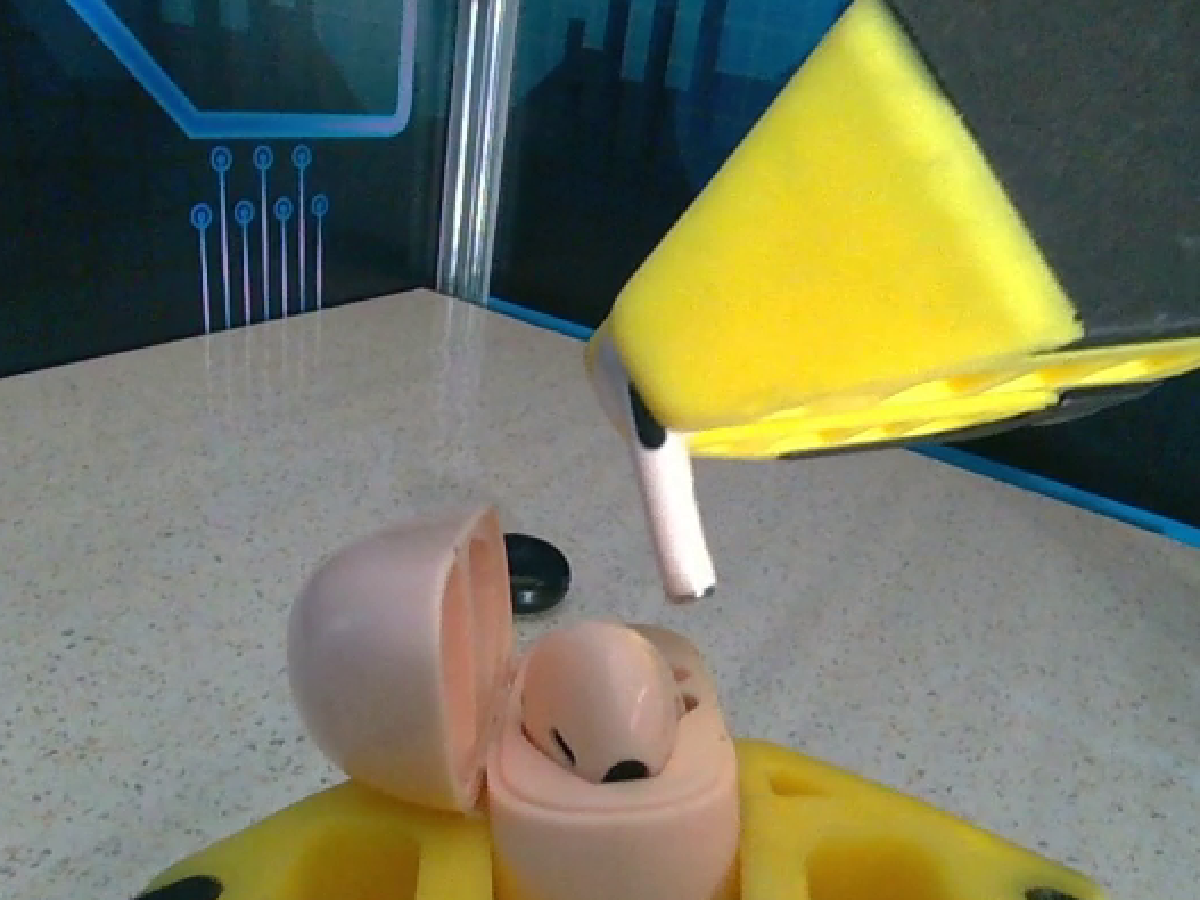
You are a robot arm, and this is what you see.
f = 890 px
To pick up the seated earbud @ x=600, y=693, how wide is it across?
1.3 cm
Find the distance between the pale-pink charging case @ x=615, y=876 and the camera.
6.2 cm
